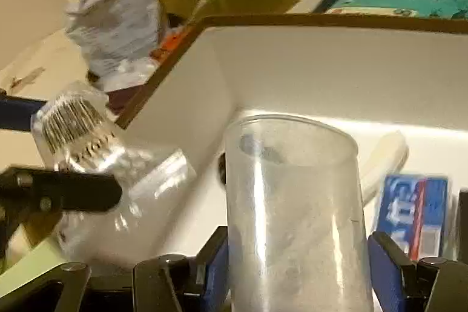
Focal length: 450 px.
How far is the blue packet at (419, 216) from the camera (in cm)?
32.2
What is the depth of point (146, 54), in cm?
104.0
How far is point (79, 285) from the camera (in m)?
0.078
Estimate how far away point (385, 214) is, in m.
0.308
